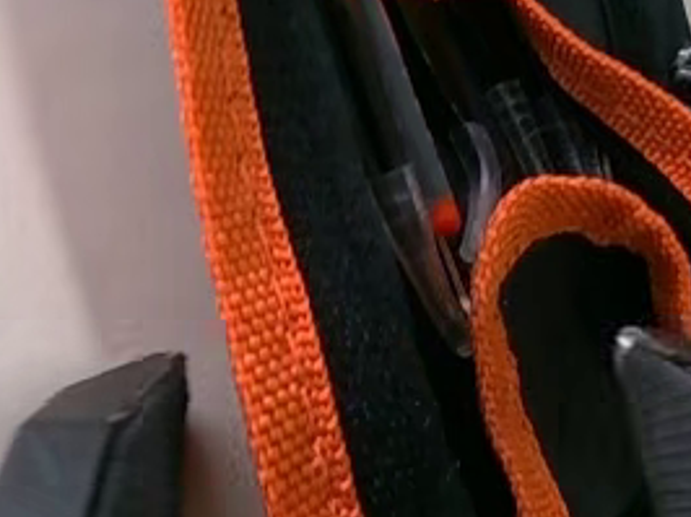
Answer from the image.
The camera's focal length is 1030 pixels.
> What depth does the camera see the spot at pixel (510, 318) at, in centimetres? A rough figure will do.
13 cm
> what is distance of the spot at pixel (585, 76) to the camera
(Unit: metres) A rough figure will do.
0.15 m
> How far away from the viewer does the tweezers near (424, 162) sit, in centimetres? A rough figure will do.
13 cm
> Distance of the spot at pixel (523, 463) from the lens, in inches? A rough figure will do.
5 in
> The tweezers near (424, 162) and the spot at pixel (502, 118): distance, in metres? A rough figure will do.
0.02 m
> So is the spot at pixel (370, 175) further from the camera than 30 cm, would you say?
no
